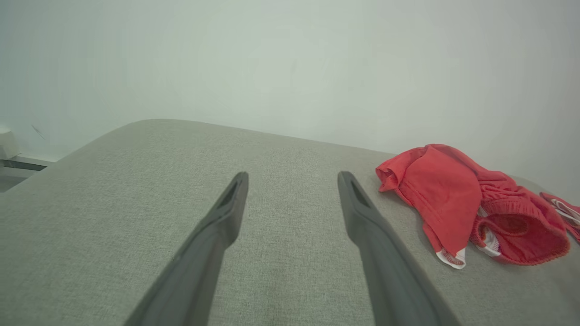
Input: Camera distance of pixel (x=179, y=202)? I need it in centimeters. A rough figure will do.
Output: 25
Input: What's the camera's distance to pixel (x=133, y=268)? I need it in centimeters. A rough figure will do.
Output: 19
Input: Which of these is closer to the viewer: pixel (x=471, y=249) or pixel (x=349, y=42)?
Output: pixel (x=471, y=249)
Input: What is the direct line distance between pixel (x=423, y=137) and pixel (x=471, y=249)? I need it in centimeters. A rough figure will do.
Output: 49
